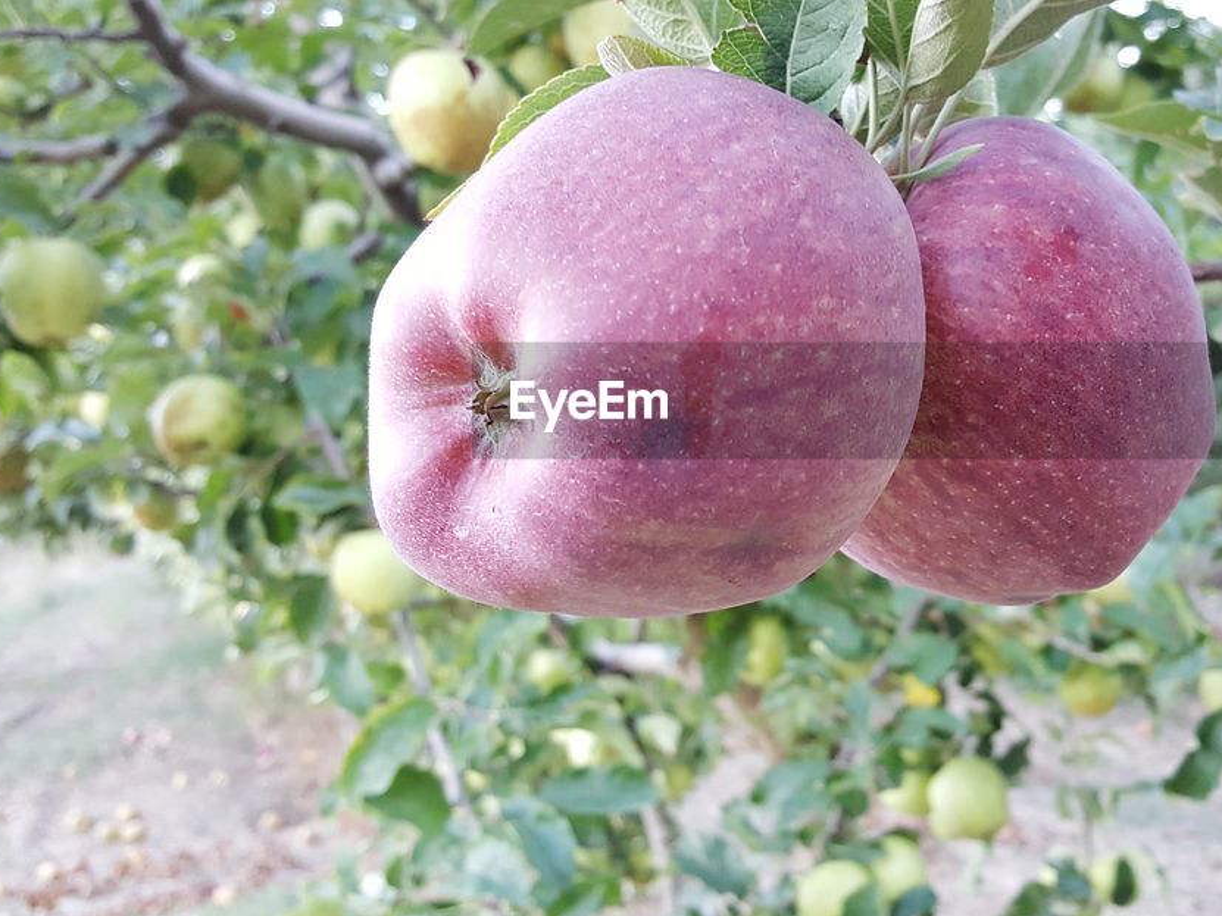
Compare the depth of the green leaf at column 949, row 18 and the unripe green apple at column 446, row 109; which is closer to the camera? the green leaf
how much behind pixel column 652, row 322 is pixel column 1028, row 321 roughly 3.6 cm
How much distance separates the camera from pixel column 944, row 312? roughly 25.9 cm
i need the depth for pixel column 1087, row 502 roughly 26.5 cm
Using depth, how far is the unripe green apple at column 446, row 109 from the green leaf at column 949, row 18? roughly 39.6 cm
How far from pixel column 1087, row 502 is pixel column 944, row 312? roughly 4.8 cm
